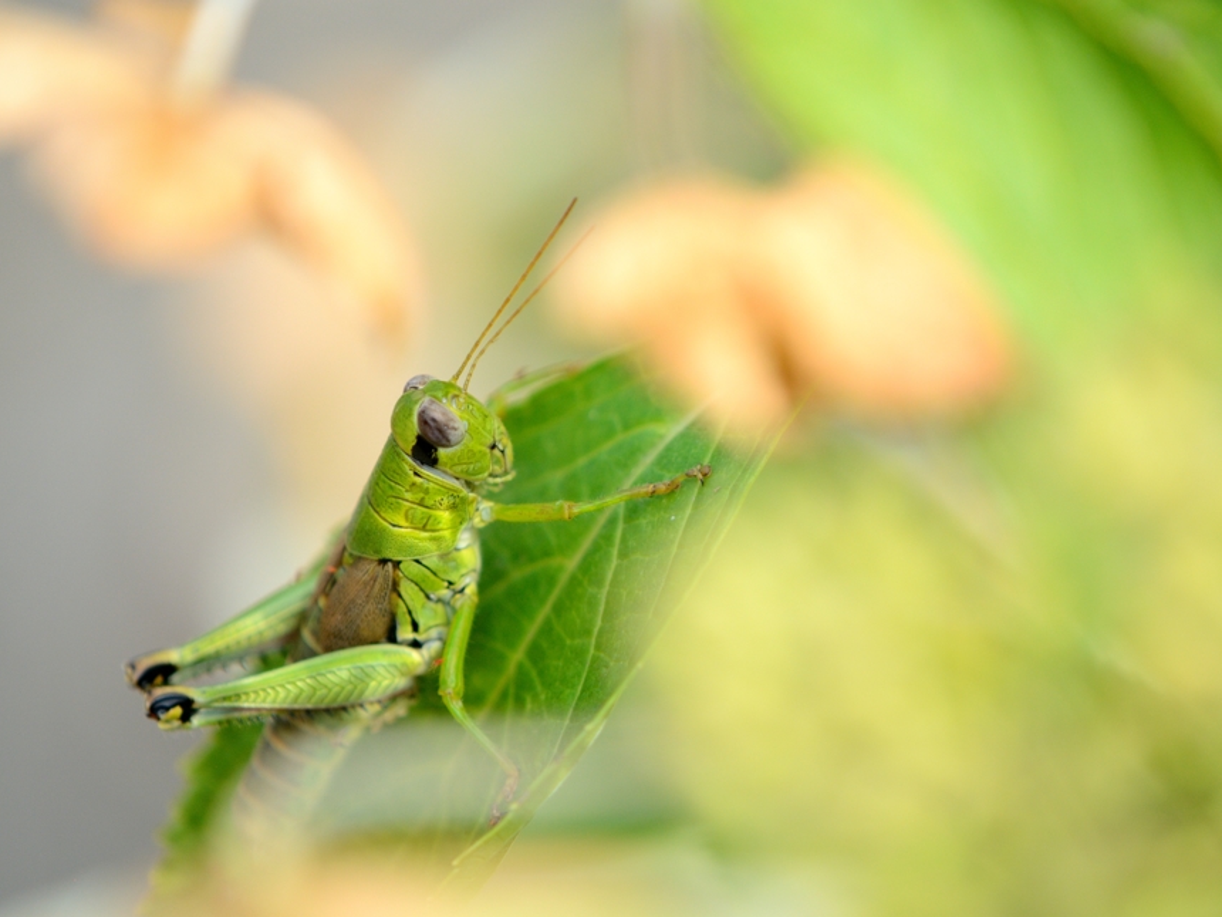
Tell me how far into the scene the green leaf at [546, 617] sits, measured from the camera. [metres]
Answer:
roughly 0.066 metres
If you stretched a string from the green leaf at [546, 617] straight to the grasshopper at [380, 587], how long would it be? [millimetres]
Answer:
roughly 22 millimetres
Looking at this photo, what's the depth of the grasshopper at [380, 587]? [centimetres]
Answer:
roughly 8.4 centimetres
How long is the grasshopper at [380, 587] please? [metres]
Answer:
roughly 0.036 metres
